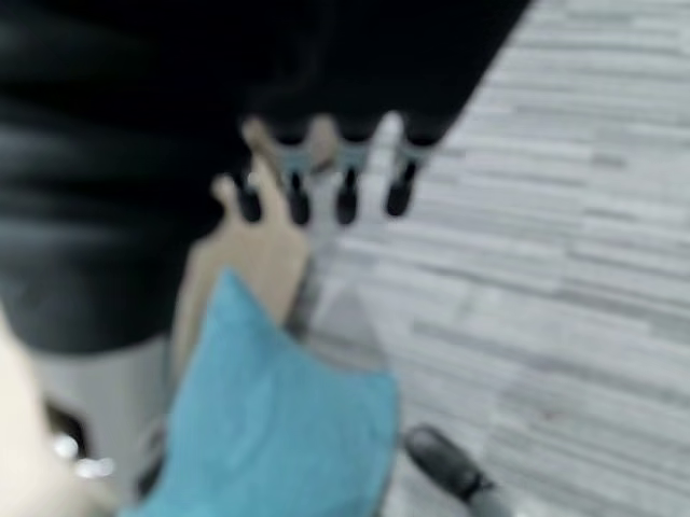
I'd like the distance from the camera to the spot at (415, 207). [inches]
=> 29.1
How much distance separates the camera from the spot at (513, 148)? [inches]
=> 28.8
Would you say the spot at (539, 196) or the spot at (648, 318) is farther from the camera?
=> spot at (539, 196)
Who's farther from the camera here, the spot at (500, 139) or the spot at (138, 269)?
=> spot at (500, 139)
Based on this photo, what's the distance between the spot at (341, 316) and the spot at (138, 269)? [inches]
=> 24.7
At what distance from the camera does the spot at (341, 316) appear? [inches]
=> 26.9
